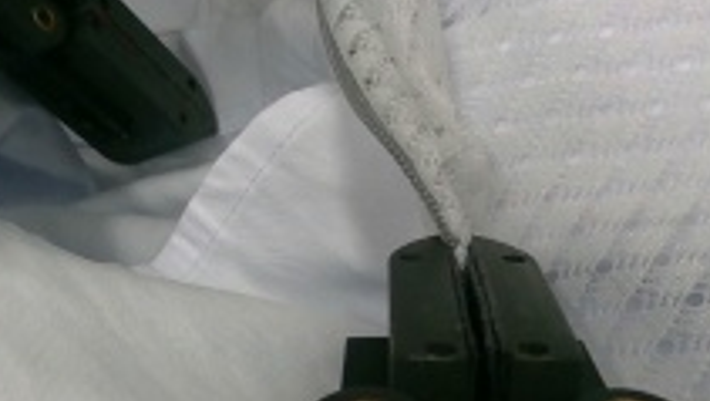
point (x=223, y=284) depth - 145 millimetres
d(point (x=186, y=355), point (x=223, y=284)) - 16 millimetres
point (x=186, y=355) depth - 137 millimetres
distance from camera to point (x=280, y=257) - 144 millimetres
